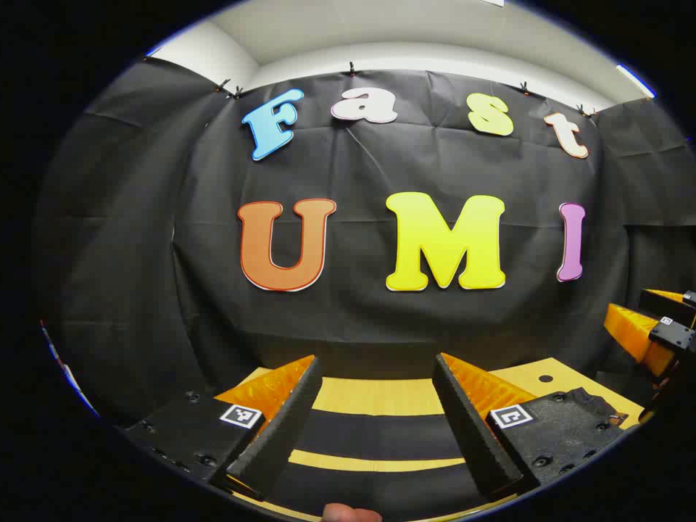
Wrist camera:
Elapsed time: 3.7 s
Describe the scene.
A fisheye view shows colorful letters on a black cloth backdrop, spelling "Fast UMI". Below are two gripper jaws with orange parts and black-and-white markers, over a yellowish surface with dark bands. Part of another similar gripper shows at the right edge.
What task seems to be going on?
No clear task is under way; the open gripper is just facing a display of letters on a black backdrop.
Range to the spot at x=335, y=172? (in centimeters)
67.7 cm.
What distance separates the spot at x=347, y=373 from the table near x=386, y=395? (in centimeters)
15.1 cm.
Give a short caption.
Gripper facing colorful "Fast UMI" letters
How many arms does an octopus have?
Eight arms
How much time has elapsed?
The elapsed time is 3.7 seconds.
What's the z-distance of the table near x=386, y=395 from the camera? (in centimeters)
54.1 cm.
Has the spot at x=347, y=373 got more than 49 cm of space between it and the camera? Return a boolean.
True
